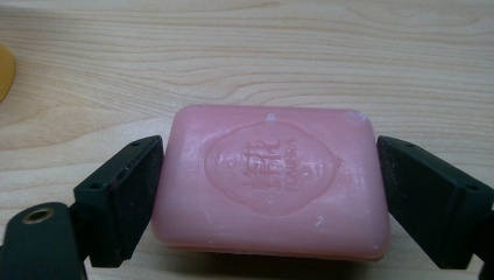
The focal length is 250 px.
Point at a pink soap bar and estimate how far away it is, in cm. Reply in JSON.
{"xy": [272, 189], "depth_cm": 7.3}
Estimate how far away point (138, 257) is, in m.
0.10
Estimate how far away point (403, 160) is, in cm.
7.7
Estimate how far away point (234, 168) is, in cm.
7.6
